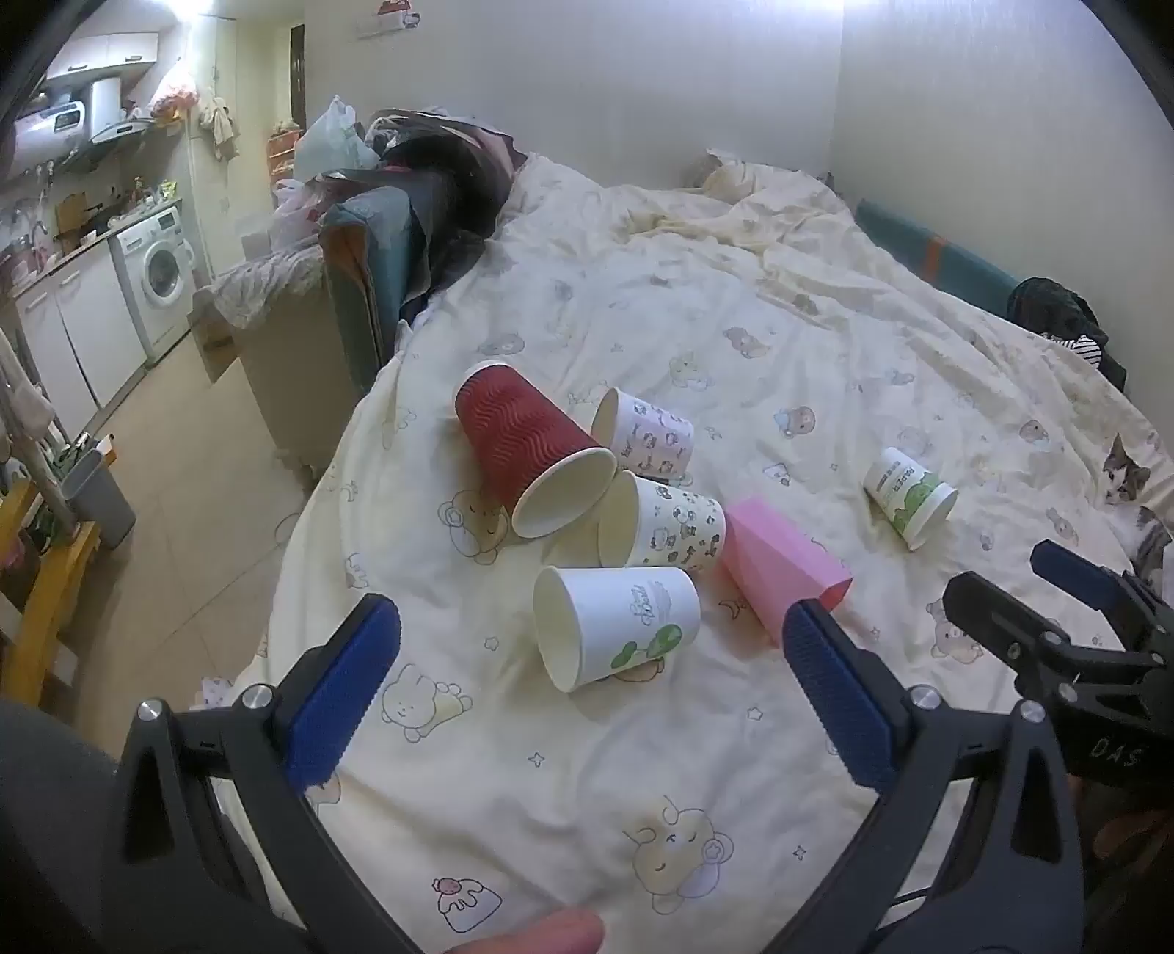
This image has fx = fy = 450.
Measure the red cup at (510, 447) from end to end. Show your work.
True span ≈ 13.5 cm
Edge pixels: (454, 399), (586, 512)
Span in the image = sqrt((586 - 454)^2 + (512 - 399)^2) = 174 px
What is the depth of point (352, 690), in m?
0.078
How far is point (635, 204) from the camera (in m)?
1.148
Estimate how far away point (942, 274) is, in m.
0.950
